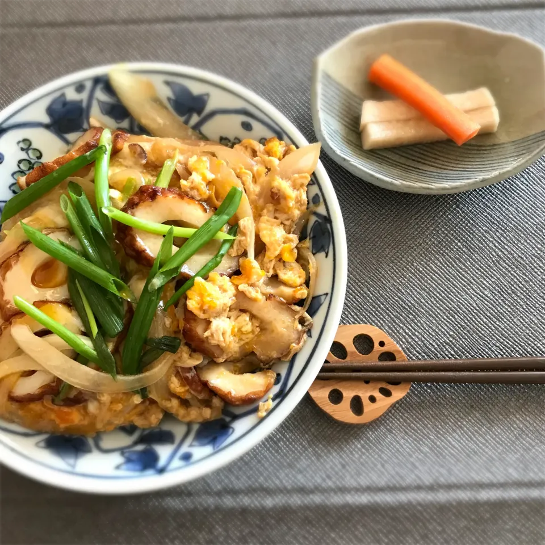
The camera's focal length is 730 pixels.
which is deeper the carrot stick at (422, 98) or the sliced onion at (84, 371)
carrot stick
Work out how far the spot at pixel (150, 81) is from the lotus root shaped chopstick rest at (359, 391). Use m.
0.169
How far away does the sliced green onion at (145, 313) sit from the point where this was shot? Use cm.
28.6
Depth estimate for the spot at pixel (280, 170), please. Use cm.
31.3
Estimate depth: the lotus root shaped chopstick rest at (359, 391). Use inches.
13.2
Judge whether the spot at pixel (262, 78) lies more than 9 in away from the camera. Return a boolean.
true
